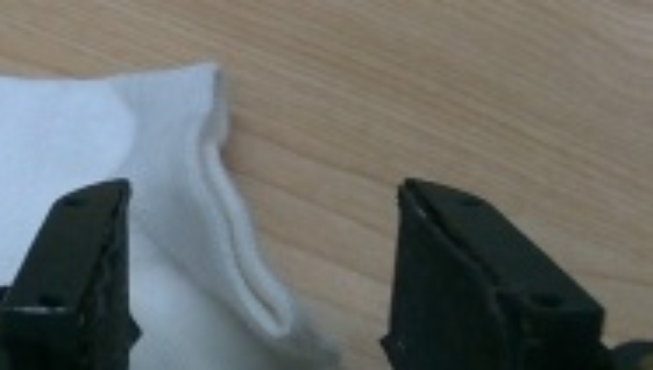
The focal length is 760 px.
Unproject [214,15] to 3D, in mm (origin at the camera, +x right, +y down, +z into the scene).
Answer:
(-24, -36, 161)

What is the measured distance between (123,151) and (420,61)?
6.6 centimetres

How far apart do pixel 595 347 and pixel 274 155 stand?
8.1 centimetres

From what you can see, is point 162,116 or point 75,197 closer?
point 75,197

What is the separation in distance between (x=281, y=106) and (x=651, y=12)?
0.082m

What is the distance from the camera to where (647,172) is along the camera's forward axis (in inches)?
5.92

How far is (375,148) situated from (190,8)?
51 mm

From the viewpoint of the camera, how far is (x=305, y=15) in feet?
0.538

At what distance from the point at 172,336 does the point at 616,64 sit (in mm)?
107

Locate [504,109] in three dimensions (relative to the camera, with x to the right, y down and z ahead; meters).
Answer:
(0.034, -0.015, 0.155)

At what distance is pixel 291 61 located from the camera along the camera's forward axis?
0.157 m

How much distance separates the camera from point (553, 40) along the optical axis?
166mm

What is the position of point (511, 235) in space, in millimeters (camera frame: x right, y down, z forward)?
(20, 6, 88)

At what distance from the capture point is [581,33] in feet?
0.551

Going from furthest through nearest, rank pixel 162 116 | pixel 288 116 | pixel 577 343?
pixel 288 116 → pixel 162 116 → pixel 577 343

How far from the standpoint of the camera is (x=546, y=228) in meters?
0.142

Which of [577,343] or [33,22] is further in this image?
[33,22]

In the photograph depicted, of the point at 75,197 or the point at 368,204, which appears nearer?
the point at 75,197

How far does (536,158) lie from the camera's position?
0.492 ft

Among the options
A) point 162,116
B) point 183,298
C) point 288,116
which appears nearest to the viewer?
point 183,298

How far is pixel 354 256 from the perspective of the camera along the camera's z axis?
135 millimetres

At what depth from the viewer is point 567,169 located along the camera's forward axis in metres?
0.149

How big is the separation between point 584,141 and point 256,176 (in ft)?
0.205
